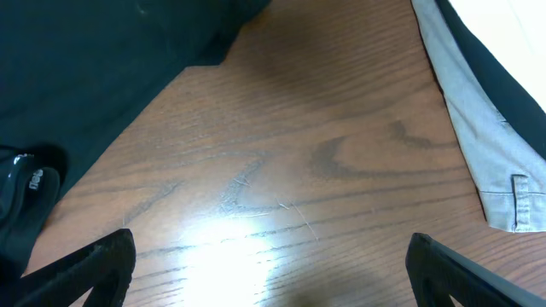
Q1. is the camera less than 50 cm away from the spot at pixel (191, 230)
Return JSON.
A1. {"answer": true}

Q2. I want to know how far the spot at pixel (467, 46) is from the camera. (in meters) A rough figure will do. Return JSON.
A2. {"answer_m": 0.23}

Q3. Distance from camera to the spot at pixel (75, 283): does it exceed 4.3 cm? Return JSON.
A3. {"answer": true}

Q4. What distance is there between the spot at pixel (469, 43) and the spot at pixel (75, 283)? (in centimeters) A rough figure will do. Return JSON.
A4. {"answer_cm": 30}

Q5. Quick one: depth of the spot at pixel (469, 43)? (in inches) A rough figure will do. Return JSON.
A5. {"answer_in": 9}

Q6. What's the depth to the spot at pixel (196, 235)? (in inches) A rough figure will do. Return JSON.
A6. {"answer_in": 10}

